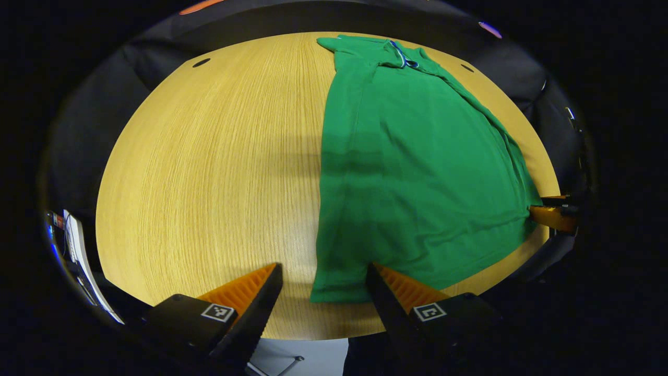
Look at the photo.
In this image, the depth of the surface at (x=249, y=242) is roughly 5 inches.
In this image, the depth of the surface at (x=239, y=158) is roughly 5 inches.
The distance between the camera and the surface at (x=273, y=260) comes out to 5 inches.
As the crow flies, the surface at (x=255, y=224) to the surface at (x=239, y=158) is 3 inches.
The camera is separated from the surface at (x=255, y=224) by 5 inches.
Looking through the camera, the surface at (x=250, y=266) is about 4 inches away.
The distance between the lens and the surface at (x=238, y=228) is 5 inches.
